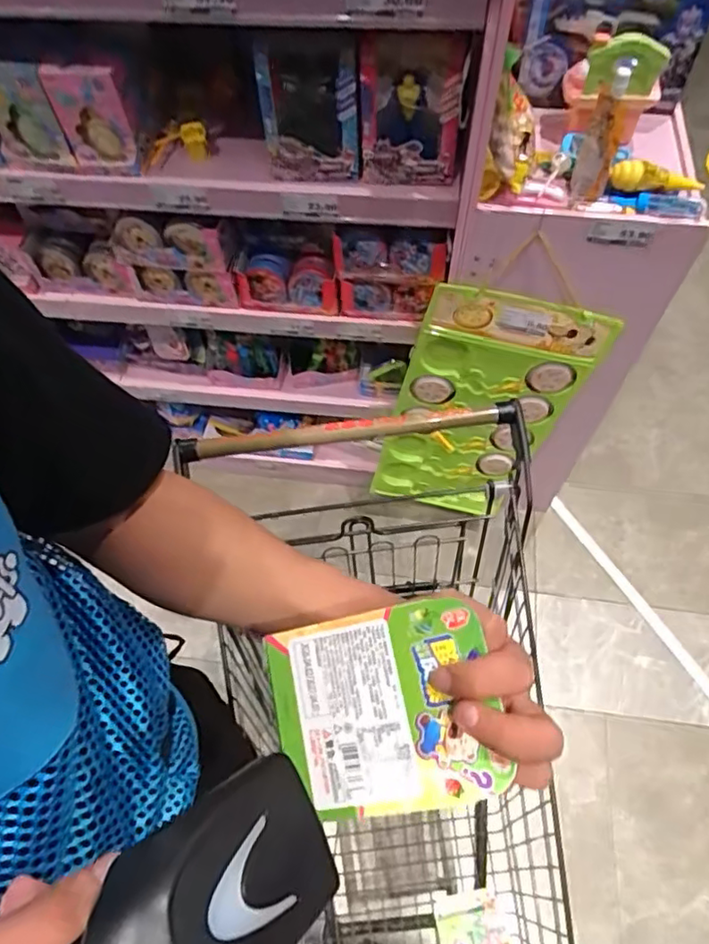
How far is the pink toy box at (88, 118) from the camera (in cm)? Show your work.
Opposite edges: (72, 65), (111, 173)
Real size ≈ 16.9 cm
Apparent size = √((111 - 72)² + (173 - 65)²) = 115 px
Focal length ≈ 590 px
Depth = focal length · real size / apparent size = 590 · 16.9 / 115 = 86.7 cm
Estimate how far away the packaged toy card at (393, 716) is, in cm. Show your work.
Opposite edges: (273, 699), (487, 649)
Real size ≈ 11.5 cm
Apparent size = √((487 - 273)² + (699 - 649)²) = 220 px
Depth = focal length · real size / apparent size = 590 · 11.5 / 220 = 30.8 cm
